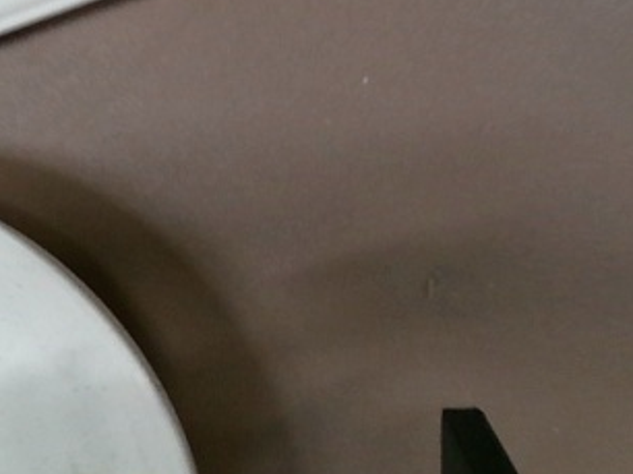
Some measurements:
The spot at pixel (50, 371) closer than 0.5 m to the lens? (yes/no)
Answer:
Yes.
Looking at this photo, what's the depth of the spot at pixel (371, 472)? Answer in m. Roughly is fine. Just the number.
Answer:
0.22
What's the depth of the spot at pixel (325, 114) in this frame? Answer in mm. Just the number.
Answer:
197
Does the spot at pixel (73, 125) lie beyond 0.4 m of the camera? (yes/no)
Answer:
No.
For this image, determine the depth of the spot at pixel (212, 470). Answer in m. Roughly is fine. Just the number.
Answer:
0.23
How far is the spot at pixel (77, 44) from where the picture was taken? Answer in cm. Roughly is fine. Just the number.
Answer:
20
